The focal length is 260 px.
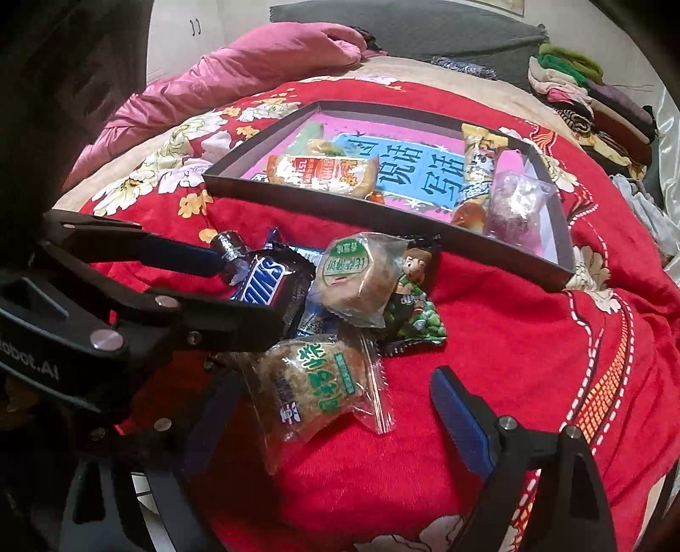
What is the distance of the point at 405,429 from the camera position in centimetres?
10.8

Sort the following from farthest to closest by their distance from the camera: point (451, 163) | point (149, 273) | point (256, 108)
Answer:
point (256, 108) → point (451, 163) → point (149, 273)

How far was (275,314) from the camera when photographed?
0.307ft

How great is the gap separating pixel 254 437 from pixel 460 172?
27.3 centimetres

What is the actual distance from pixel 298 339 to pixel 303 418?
35mm

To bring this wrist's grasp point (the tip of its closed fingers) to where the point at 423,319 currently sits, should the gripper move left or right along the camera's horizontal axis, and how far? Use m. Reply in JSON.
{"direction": "right", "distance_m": 0.043}

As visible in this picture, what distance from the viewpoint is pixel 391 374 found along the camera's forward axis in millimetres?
127

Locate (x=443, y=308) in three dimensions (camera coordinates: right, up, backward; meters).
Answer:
(0.063, -0.006, -0.145)

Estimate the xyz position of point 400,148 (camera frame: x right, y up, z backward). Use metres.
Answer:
(0.068, 0.161, -0.244)

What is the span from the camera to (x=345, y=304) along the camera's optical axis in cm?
11.2

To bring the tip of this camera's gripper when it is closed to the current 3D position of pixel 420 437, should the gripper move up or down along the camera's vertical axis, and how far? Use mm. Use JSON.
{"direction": "down", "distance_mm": 29}

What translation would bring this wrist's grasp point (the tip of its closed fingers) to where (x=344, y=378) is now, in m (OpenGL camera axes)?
(0.002, 0.001, 0.020)

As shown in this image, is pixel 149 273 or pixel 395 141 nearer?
pixel 149 273

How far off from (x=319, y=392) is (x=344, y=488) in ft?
0.164

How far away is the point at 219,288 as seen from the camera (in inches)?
6.36

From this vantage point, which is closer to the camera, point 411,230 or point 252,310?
point 252,310

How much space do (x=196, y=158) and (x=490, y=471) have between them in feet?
1.411

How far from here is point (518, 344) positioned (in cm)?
12.1

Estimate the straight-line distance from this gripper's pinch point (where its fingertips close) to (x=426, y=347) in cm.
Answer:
4.8

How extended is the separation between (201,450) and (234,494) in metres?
0.056

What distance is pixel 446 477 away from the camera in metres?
0.091

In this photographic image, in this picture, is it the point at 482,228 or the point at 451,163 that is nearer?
the point at 482,228

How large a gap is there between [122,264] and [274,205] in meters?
0.157

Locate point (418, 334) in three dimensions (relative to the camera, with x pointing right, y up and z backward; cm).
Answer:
(4.2, -1.9, -13.0)

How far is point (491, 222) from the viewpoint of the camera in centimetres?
14.8

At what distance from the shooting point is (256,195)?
18.1cm

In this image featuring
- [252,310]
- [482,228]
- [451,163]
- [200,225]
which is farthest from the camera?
[451,163]
